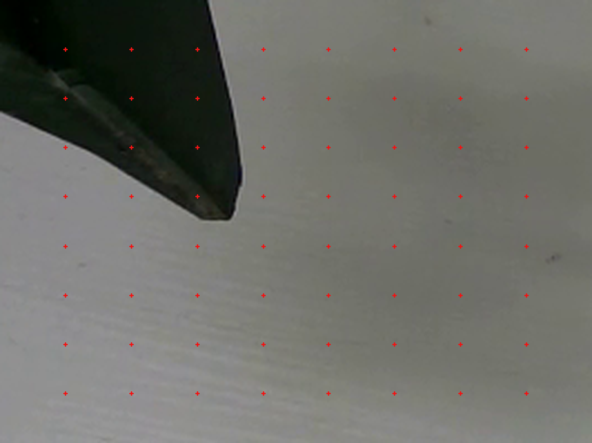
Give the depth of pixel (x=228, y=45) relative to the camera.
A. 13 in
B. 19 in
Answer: A.
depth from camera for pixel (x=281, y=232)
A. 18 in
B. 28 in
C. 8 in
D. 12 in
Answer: D.
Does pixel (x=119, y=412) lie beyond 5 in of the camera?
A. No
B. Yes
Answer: B.
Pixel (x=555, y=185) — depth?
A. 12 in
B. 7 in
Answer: A.
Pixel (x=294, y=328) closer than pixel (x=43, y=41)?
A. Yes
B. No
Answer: B.
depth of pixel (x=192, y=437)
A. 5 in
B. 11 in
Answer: B.
